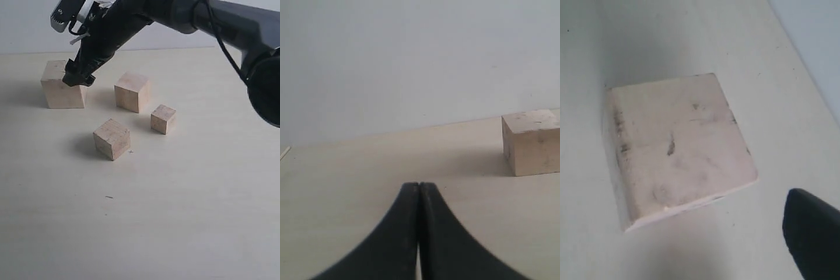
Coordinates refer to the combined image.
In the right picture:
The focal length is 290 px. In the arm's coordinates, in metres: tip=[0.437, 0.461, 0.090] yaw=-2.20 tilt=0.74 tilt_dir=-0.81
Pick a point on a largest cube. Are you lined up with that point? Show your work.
Largest cube: at (679, 145)
Where the gripper would land if it went straight down: (656, 211)
Gap right in the picture ~ 0.012 m
Gap up in the picture ~ 0.037 m
Picture right, in the arm's axes = (cos(yaw), sin(yaw)) = (cos(-2.20), sin(-2.20)) = (-0.589, -0.808)
Picture up, in the arm's axes = (-sin(yaw), cos(yaw)) = (0.808, -0.589)
Move = gap right * picture right + gap up * picture up = 0.012 * (-0.589, -0.808) + 0.037 * (0.808, -0.589) = (0.023, -0.031) m
Goal = tip + move = (0.437, 0.461) + (0.023, -0.031) = (0.460, 0.430) m
Distance to move = sqrt(0.023**2 + (-0.031)**2) = 0.039 m
Lined up (within 0.02 m)? 0.039 >= 0.02, so no
